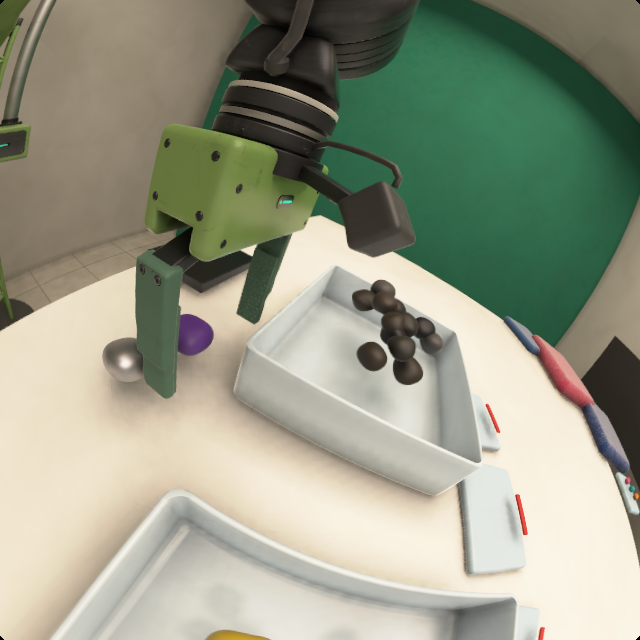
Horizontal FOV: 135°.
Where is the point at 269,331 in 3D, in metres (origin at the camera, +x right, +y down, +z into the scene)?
(-0.041, 0.009, 0.220)

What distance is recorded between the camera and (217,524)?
94 mm

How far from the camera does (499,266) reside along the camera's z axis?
4.385 ft

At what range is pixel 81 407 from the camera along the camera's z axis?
0.136m

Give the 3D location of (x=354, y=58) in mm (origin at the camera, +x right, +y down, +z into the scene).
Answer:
(18, -140, 96)

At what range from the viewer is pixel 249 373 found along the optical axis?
190 millimetres

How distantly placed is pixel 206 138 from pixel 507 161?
168.1 cm

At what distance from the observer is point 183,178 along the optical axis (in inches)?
3.49

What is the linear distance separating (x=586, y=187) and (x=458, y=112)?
914 mm

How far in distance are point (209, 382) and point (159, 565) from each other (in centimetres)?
15.1

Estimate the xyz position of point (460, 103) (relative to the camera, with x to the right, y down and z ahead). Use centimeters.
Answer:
(77.8, -119.9, 101.6)

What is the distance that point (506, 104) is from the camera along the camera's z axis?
91.3cm

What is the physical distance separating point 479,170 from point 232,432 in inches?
64.36

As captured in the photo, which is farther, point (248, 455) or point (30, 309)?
point (30, 309)

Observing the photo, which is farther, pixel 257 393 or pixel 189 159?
pixel 257 393

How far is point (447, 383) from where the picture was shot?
1.012 ft

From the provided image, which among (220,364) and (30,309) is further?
(30,309)

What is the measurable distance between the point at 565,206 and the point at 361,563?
6.147ft

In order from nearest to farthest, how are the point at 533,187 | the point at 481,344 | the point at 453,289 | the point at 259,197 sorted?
the point at 259,197 → the point at 481,344 → the point at 453,289 → the point at 533,187

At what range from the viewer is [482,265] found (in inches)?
54.06

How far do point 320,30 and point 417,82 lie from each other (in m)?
1.645

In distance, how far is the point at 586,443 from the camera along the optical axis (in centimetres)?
38.4

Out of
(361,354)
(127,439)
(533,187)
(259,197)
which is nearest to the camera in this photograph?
(259,197)
